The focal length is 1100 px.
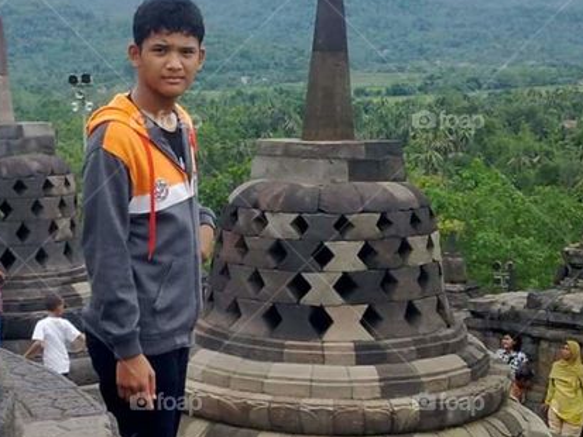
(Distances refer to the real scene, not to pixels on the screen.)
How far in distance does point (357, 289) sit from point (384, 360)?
492mm

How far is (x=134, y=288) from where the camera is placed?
295cm

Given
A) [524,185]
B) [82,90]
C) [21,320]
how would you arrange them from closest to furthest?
[21,320] < [82,90] < [524,185]

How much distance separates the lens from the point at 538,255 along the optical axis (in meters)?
33.1

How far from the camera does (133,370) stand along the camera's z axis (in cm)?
296

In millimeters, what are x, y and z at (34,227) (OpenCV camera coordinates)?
(-2472, 90, 10376)

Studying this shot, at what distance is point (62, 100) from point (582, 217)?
36.5m

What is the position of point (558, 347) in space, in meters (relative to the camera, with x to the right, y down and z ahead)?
(3.77, 1.85, 16.42)

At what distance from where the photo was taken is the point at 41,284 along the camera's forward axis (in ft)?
34.0

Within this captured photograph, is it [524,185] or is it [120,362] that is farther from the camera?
[524,185]

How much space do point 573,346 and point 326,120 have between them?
4025 millimetres

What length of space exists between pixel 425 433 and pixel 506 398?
38.1 inches

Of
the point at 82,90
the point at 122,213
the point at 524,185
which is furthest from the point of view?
the point at 524,185

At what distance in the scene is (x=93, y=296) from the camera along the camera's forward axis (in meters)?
2.97

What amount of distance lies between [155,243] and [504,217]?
105 feet

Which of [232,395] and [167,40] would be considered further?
[232,395]

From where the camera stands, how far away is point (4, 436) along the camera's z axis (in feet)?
8.66

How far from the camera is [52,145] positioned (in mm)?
10805

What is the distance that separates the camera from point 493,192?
35517 mm

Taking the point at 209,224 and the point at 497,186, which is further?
the point at 497,186

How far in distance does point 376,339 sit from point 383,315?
0.17 metres

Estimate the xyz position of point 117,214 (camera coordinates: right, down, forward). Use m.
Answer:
(-0.47, -0.01, 2.91)

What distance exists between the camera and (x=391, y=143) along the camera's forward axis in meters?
7.68
